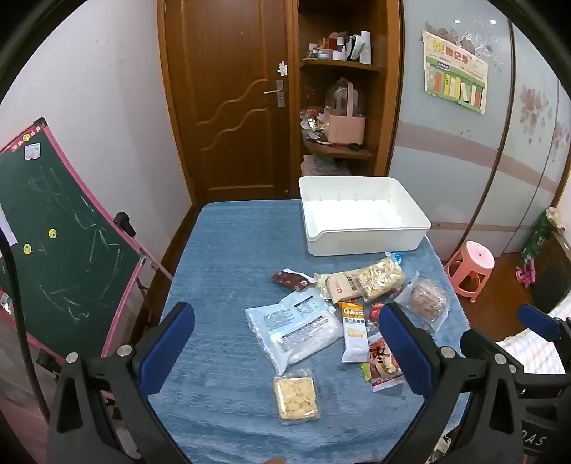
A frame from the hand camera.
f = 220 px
Given the spot at pixel (152, 123) and the spot at pixel (128, 276), return the one farther from the camera.
spot at pixel (152, 123)
the camera and the spot at pixel (428, 326) more than 610 mm apart? (yes/no)
No.
How far into the scene is the spot at pixel (439, 260), counting from the camera, in millimeters? Digits only.
472
